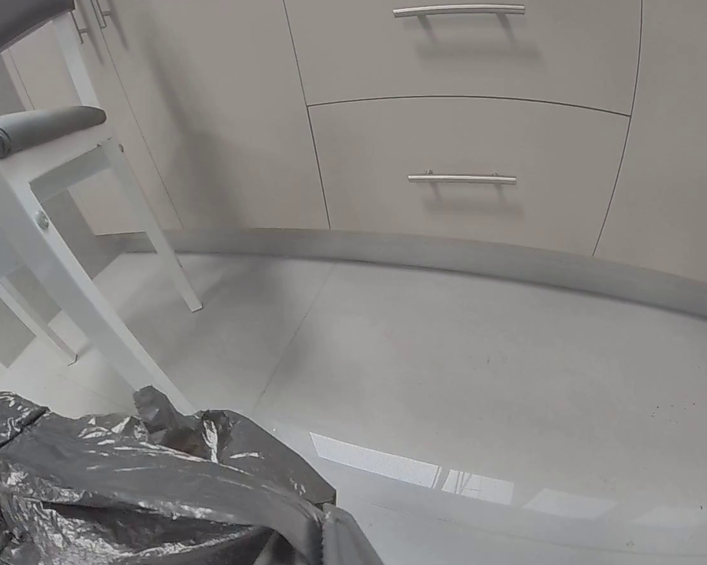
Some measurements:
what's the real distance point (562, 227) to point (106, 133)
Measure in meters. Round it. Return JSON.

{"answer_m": 0.69}

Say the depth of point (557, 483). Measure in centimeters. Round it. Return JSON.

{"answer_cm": 32}

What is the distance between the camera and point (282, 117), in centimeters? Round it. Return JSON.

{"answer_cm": 51}

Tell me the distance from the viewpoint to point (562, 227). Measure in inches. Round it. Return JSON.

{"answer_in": 19}

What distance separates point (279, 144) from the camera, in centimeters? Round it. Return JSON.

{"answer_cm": 54}

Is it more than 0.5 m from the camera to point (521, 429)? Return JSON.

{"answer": false}

